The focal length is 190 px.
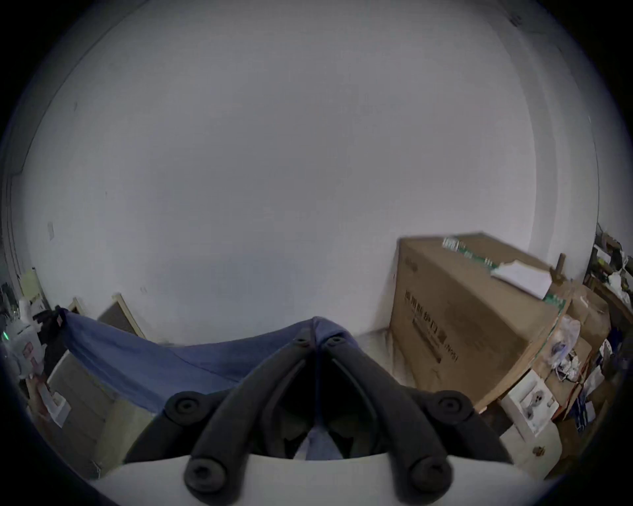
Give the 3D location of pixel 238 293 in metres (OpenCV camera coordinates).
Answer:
(-0.327, 0.169, 0.732)

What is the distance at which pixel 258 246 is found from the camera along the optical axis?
2.194ft

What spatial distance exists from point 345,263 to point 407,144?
0.53 meters

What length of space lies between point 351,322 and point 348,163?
695 mm

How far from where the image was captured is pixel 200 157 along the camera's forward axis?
52.5cm

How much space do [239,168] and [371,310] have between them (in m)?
0.82

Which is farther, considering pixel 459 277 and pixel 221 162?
pixel 221 162

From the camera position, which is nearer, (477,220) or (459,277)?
(459,277)

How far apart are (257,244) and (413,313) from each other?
64.8 cm

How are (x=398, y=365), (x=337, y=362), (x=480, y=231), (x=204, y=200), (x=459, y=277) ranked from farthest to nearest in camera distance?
(x=480, y=231)
(x=398, y=365)
(x=204, y=200)
(x=459, y=277)
(x=337, y=362)

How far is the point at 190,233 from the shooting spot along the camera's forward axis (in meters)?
0.62

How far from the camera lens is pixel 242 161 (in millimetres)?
554

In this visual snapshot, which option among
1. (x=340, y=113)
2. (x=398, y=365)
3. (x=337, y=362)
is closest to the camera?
(x=337, y=362)

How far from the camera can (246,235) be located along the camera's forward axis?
0.65m

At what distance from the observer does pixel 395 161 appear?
0.60 metres

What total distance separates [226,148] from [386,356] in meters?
1.05

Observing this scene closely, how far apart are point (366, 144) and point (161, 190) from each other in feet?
2.60

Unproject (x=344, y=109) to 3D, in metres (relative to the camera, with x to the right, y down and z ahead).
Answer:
(0.097, -0.498, 0.518)

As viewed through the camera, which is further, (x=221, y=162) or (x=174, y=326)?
(x=174, y=326)

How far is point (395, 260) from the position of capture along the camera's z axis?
0.75 m

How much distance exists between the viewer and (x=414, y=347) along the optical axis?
0.62 meters

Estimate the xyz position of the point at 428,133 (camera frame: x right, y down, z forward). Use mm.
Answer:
(445, -476, 559)

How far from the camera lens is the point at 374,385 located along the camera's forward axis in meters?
0.06
